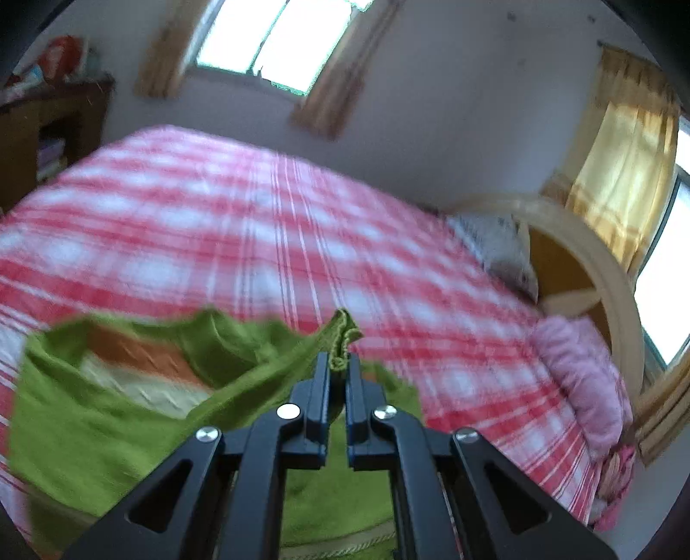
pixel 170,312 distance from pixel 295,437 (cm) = 27.4
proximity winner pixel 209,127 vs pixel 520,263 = pixel 520,263
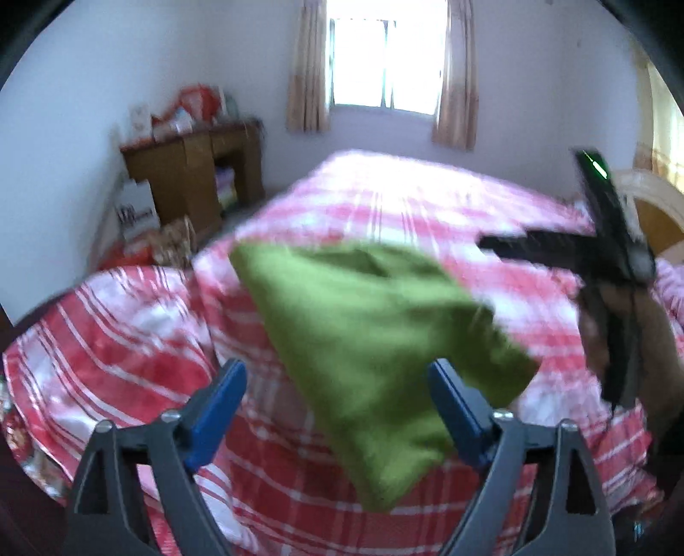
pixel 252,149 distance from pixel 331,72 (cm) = 97.4
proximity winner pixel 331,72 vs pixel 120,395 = pixel 120,395
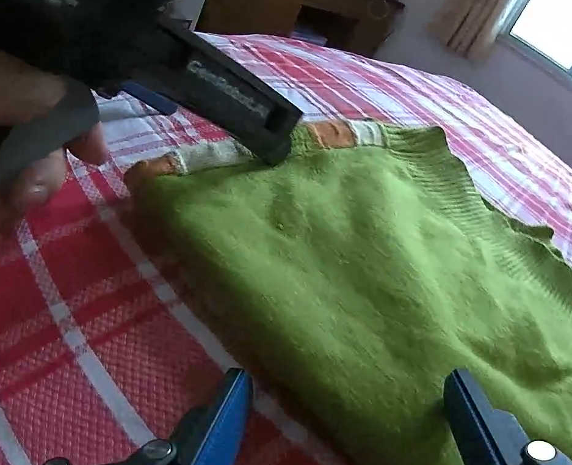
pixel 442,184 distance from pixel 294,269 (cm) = 17.4
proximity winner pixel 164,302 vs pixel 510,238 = pixel 164,302
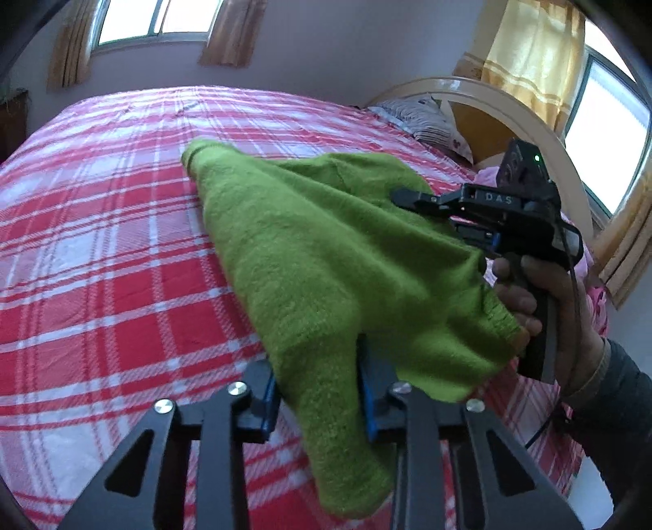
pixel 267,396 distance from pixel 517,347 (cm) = 16.7
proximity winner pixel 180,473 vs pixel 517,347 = pixel 180,473
